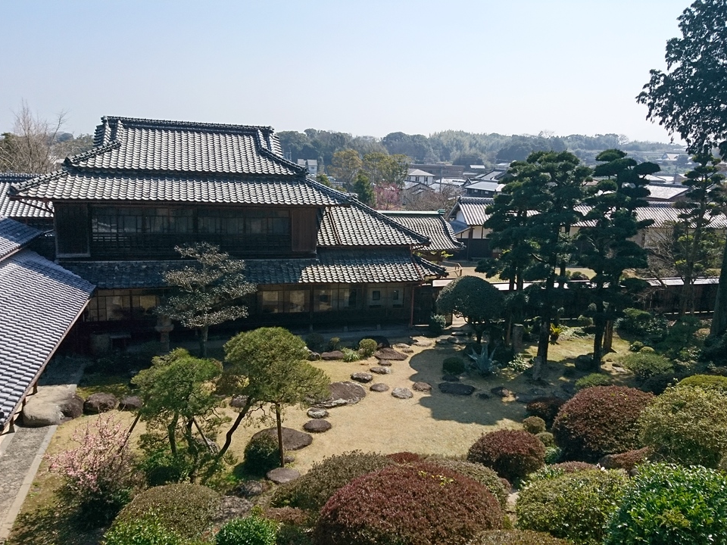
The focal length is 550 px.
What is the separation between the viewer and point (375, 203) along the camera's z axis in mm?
60446

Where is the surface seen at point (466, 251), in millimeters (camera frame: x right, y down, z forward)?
(8646, -1737, 45465)

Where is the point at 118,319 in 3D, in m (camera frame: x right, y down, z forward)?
(-9.60, 1.86, 22.17)

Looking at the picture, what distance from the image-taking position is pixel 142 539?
331 inches

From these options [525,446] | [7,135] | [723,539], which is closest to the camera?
[723,539]

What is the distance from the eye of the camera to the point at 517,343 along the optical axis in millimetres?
24045

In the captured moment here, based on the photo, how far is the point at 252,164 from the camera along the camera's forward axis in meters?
25.5

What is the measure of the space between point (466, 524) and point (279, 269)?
681 inches

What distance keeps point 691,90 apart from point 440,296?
41.2 ft

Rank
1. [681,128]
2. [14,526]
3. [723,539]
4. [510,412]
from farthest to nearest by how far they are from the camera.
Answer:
[681,128], [510,412], [14,526], [723,539]

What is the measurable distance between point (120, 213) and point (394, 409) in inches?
531

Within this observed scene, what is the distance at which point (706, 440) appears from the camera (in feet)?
30.9

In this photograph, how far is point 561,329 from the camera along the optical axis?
26.7 metres

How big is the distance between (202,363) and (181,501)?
132 inches

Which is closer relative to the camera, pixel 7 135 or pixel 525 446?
pixel 525 446

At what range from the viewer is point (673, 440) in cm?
975

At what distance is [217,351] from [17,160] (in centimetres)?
3455

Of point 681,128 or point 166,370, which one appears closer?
point 166,370

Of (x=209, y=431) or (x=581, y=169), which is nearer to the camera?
(x=209, y=431)

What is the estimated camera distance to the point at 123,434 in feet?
40.6

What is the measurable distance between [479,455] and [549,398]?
5.66m

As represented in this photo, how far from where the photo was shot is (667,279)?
3048 cm

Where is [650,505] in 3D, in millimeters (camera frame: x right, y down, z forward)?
(3414, 2771, 6387)
